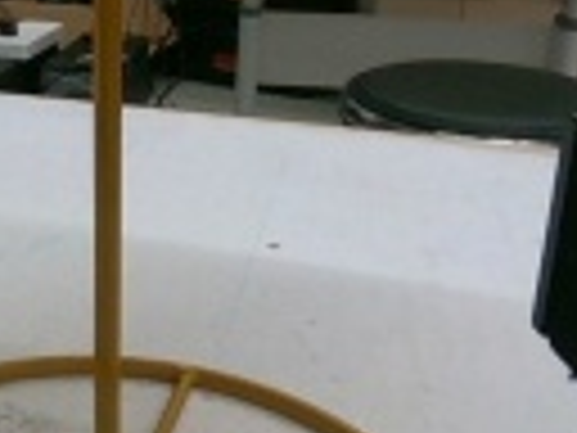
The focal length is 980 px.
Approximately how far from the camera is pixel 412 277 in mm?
364

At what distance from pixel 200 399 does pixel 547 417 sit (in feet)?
0.302

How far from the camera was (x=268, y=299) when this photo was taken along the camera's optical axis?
33.8 cm

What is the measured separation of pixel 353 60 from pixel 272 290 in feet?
5.391

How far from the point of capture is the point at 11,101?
53.3 cm

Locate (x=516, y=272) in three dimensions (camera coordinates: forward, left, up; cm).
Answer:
(37.5, -7.6, -1.8)

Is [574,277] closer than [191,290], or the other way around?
[574,277]

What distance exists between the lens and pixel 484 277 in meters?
0.370

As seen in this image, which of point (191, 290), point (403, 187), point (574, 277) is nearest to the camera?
point (574, 277)

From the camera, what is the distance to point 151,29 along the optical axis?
9.294ft

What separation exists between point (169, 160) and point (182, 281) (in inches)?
5.03

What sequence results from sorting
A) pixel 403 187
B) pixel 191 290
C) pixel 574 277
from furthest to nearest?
pixel 403 187
pixel 191 290
pixel 574 277

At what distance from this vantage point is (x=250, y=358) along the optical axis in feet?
0.991

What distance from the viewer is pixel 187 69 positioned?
9.753 feet

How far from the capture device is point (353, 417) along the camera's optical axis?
0.917 ft

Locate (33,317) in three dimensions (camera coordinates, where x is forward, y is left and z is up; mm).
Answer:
(312, 82, -33)

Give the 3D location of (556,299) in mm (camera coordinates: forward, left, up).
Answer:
(110, -26, -8)

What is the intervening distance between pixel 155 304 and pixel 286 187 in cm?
12.6

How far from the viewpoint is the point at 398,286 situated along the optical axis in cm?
35.8

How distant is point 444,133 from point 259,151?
2.202ft

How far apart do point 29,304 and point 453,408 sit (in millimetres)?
132
